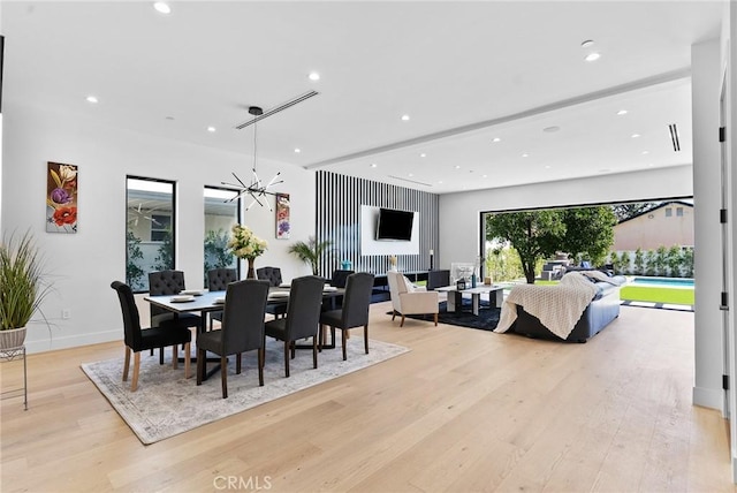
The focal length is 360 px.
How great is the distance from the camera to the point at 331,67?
338 centimetres

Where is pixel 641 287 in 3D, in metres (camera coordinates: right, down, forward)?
(8.06, 1.21, 10.60)

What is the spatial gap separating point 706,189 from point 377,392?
3.16 meters

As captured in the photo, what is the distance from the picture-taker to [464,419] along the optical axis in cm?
267

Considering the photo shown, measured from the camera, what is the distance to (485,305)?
7.84 metres

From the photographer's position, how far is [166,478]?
2.00m

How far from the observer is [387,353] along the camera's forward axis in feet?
14.3

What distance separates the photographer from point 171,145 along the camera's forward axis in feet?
18.3

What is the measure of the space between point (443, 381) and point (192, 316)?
109 inches

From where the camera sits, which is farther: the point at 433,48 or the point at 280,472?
the point at 433,48

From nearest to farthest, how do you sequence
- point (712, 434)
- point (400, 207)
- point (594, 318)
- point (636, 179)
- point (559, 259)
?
point (712, 434)
point (594, 318)
point (636, 179)
point (400, 207)
point (559, 259)

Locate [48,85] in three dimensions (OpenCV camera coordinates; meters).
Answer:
(-3.35, -1.68, 3.77)

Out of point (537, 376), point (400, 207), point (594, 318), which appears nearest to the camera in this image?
point (537, 376)

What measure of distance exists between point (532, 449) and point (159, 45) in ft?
13.5

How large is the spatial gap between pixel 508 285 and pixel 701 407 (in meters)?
7.83

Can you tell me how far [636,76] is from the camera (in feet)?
11.7

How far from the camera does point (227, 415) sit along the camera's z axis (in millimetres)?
2740

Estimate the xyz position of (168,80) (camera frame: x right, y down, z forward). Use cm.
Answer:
(-200, -167, 360)

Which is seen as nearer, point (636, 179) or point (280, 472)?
point (280, 472)

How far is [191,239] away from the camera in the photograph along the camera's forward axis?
19.0 feet

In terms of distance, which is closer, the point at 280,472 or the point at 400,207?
the point at 280,472

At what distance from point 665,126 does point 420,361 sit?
4.61 meters

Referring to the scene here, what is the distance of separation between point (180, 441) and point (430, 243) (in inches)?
375
